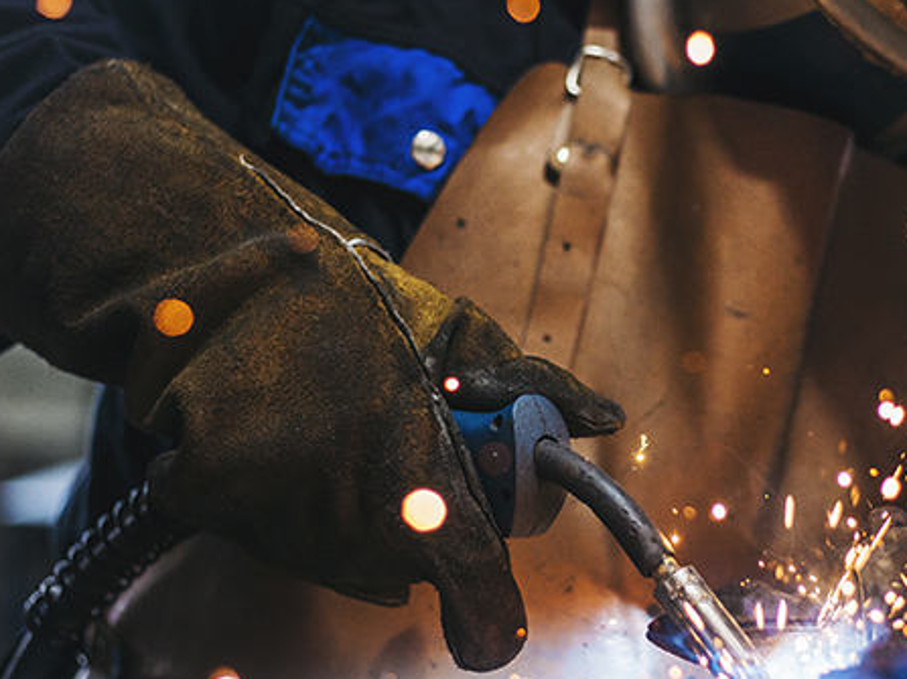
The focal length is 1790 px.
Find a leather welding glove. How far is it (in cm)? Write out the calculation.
Position in the image: (258, 347)
Endpoints: (15, 134), (520, 596)
Size in the image = sqrt((520 - 15)**2 + (596 - 134)**2) = 684 px
Actual size ~ 27.2 cm
Distance from the camera = focal length * actual size / size in the image = 1790 * 27.2 / 684 = 71.2 cm
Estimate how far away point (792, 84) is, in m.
0.881
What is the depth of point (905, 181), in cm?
91.9
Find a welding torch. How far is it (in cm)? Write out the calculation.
Position in the image: (538, 499)
Endpoints: (457, 410), (761, 669)
Size in the image = sqrt((761 - 457)**2 + (669 - 410)**2) = 399 px
Actual size ~ 15.5 cm
Distance from the camera = focal length * actual size / size in the image = 1790 * 15.5 / 399 = 69.5 cm
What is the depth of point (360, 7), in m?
0.856
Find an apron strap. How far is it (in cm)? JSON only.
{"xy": [583, 181], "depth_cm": 84.5}
